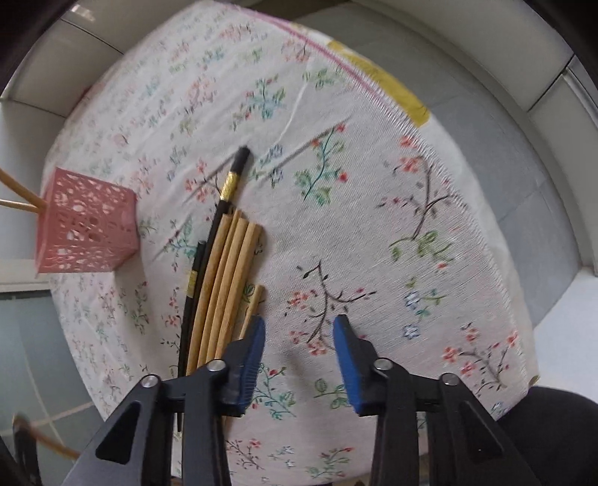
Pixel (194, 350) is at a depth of 6 in.
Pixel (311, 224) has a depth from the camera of 5 in.
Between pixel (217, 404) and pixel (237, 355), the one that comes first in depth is pixel (217, 404).
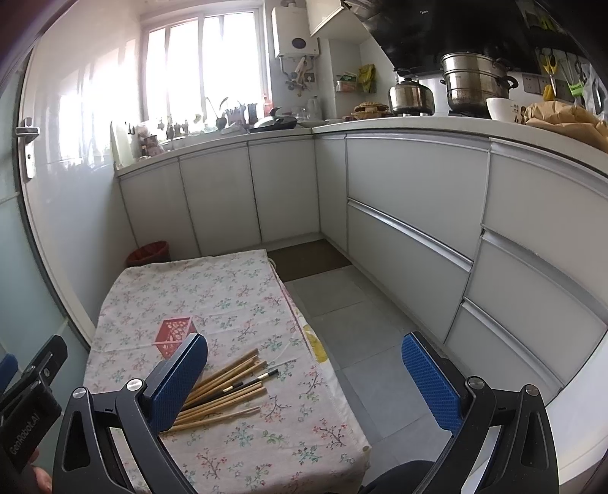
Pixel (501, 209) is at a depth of 14 in.
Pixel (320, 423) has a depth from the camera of 12 in.
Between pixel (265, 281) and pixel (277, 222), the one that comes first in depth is pixel (265, 281).
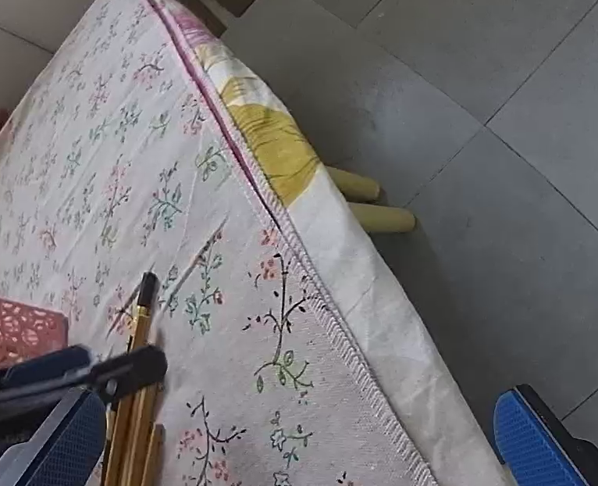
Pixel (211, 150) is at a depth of 11 in.
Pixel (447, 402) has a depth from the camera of 6 in.
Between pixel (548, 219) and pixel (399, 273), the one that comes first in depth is pixel (548, 219).
